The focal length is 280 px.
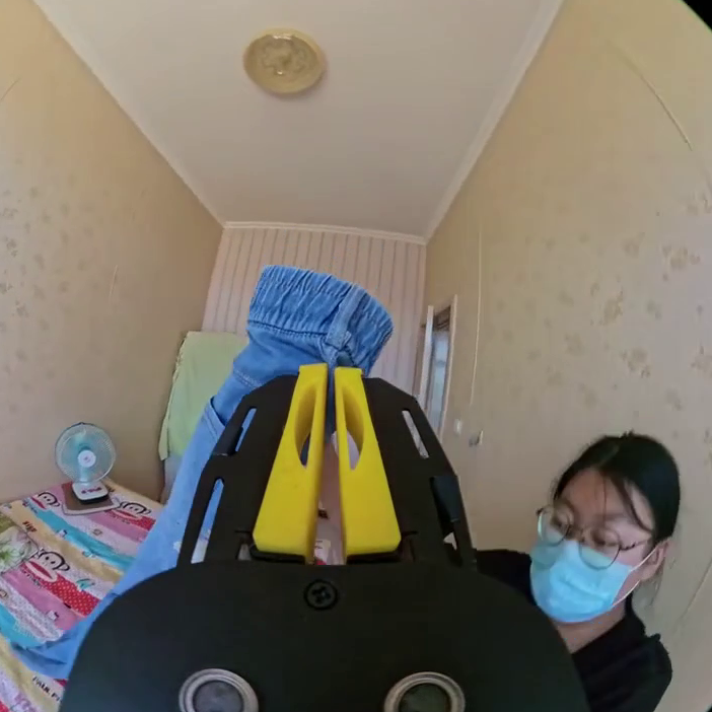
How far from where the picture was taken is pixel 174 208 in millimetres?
1792

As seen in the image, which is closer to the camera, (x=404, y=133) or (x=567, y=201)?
(x=567, y=201)

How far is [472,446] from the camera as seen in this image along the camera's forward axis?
137.7 cm

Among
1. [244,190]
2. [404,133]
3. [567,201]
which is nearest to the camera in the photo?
[567,201]

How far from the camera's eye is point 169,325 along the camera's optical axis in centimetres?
203.9

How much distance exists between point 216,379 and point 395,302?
67.30 inches

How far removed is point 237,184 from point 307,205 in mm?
635

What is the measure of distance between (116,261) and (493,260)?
2.240 meters

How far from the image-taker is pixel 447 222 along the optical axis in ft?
7.025

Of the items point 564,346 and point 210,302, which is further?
point 210,302

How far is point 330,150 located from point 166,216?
1.298 m

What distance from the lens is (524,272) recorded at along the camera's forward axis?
3.558 feet

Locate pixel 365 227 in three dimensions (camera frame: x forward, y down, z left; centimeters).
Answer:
(264.8, -125.5, -10.6)

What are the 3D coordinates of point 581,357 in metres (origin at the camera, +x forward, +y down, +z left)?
(0.733, -0.006, -0.704)

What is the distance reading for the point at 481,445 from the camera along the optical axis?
128.9 centimetres

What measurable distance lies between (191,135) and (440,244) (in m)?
2.054

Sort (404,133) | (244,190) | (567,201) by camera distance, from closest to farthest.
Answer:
(567,201)
(404,133)
(244,190)

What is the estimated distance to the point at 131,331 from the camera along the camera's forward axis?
63.53 inches

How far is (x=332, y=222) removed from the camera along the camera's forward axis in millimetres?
2593

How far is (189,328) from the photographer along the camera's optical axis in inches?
90.71

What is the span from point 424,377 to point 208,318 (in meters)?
2.036

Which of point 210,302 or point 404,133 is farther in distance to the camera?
point 210,302

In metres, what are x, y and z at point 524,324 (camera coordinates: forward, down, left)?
(1.069, -0.139, -0.700)
